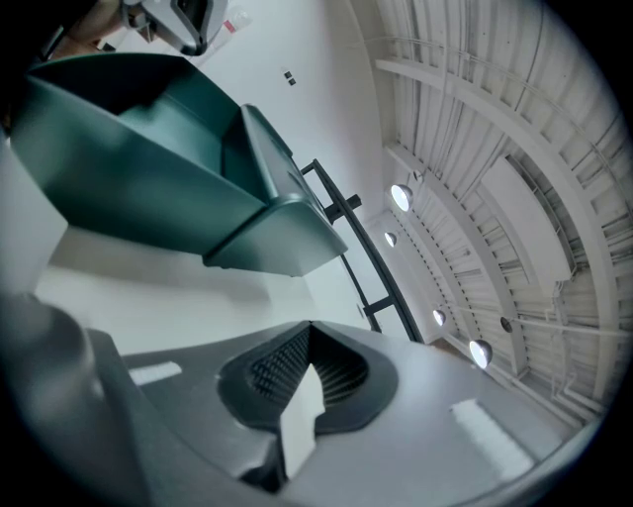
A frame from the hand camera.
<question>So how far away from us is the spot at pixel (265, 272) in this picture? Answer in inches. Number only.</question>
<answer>7.3</answer>
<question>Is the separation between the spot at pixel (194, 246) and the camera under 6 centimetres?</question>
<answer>No</answer>
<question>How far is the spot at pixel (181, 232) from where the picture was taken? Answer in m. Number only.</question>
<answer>0.075</answer>
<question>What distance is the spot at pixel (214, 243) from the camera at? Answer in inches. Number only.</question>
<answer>3.8</answer>
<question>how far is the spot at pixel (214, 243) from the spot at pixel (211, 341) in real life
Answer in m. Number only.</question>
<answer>0.069</answer>
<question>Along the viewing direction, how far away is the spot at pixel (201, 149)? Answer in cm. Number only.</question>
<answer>15.5</answer>
